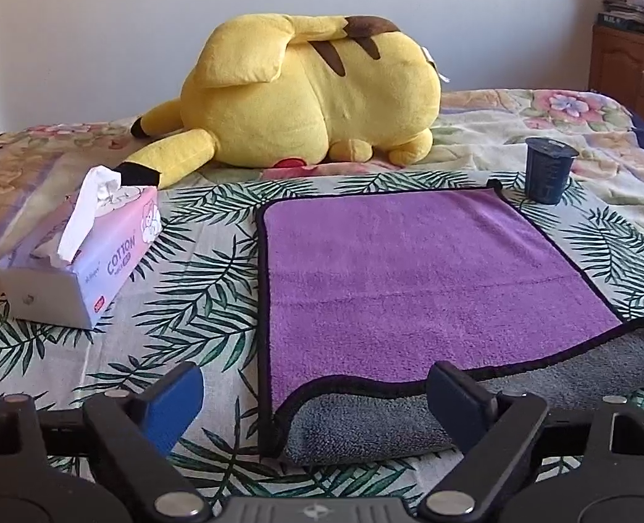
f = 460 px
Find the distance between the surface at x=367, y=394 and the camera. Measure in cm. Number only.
24.4
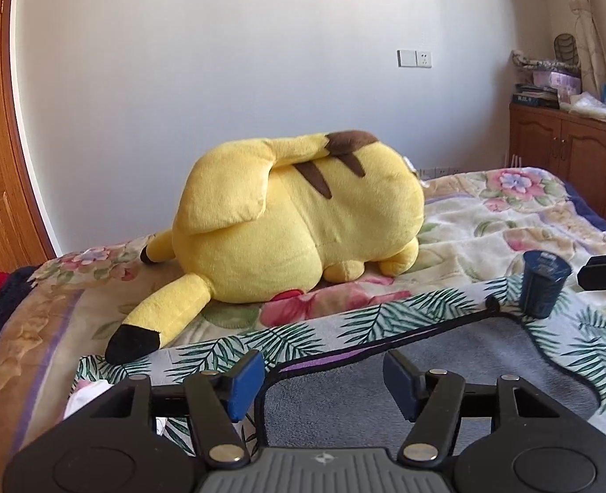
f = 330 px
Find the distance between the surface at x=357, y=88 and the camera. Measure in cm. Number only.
132.8
